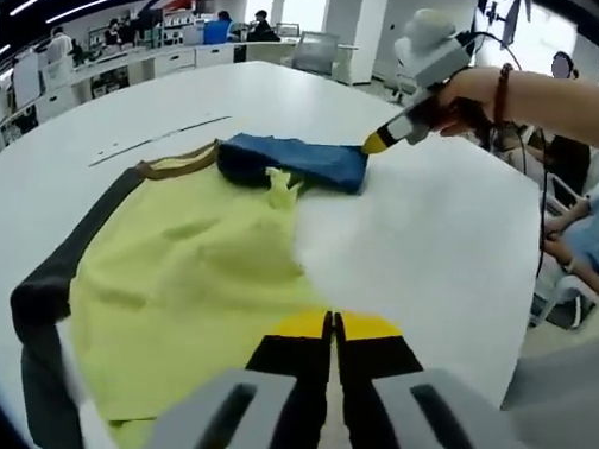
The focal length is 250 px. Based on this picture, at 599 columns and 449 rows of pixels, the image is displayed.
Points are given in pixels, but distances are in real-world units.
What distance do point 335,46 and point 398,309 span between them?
2.898 metres

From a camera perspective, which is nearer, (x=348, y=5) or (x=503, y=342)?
(x=503, y=342)

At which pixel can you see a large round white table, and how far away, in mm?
[437,247], 238 mm

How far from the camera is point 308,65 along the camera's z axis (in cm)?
236.4

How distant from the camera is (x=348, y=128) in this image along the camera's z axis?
440 millimetres

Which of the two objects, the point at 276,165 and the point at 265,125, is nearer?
the point at 276,165

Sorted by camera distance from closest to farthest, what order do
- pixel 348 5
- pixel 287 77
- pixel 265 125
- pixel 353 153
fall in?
pixel 353 153 → pixel 265 125 → pixel 287 77 → pixel 348 5

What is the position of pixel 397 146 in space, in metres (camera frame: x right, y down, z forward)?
(0.173, -0.138, 0.407)

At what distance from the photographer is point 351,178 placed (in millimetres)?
290

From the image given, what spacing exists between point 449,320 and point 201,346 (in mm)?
198

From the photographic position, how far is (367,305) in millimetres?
189

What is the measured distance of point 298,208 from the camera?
0.267 metres

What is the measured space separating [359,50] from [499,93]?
439.2cm

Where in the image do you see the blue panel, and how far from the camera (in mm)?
(289, 159), 298 mm

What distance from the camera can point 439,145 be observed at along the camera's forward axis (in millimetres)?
443

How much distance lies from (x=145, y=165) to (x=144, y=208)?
0.296ft

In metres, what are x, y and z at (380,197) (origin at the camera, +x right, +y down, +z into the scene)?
(0.099, -0.032, 0.293)

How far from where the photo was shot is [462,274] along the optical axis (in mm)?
212

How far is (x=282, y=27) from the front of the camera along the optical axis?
3.453 metres
